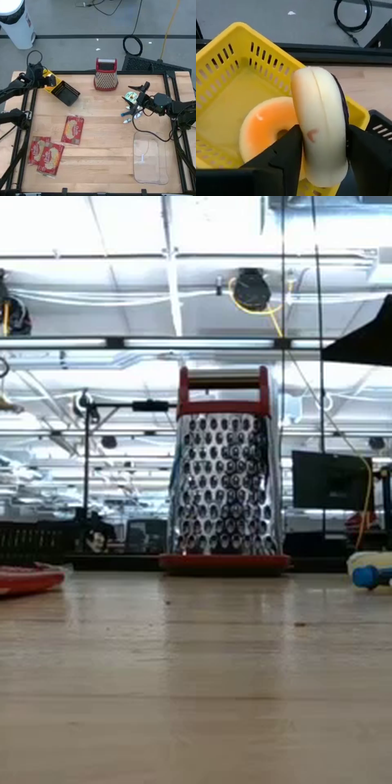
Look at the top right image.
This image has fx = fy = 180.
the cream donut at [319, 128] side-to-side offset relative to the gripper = left 4 mm
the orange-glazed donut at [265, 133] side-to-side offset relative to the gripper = left 50 mm
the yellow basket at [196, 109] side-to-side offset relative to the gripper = left 119 mm
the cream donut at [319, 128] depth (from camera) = 91 mm
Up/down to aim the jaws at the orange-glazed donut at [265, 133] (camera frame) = down
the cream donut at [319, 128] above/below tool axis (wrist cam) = up 11 mm
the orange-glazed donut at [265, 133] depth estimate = 165 mm
